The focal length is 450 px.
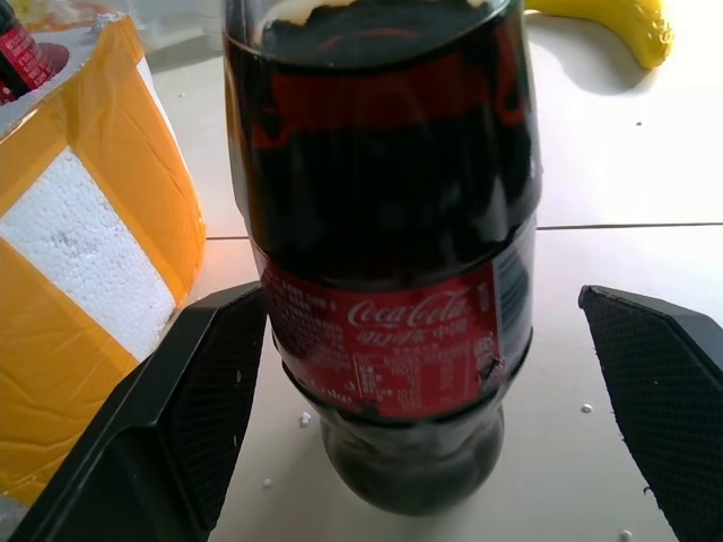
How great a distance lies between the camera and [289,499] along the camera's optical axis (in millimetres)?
114

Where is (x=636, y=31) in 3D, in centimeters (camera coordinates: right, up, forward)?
(16.4, 14.1, 25.9)

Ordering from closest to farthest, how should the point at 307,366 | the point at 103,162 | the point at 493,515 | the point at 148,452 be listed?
the point at 148,452
the point at 307,366
the point at 493,515
the point at 103,162

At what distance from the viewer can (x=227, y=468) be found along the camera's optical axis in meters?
0.07

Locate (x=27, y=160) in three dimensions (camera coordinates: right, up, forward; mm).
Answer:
(-92, 31, 123)

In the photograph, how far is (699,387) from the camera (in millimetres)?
65

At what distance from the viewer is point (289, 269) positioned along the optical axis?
0.223 ft

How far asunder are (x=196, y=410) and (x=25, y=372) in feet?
0.29

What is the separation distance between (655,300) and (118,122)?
0.17 meters

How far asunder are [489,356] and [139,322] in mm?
142

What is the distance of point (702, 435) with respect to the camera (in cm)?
6.4

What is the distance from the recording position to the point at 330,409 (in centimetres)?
8.2

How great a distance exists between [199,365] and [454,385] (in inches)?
1.59

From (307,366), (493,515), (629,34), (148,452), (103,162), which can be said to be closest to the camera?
(148,452)

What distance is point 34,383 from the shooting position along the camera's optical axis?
0.12 meters

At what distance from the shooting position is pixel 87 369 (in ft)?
0.47

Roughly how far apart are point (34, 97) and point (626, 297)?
0.528ft

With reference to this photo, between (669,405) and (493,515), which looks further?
(493,515)

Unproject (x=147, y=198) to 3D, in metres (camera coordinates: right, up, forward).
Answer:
(-0.082, 0.029, 0.175)

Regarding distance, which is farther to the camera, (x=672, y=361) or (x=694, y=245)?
(x=694, y=245)

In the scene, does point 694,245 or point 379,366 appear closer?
point 379,366

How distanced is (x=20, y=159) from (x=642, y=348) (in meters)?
0.15

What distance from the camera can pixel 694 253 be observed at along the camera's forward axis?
16.4 centimetres
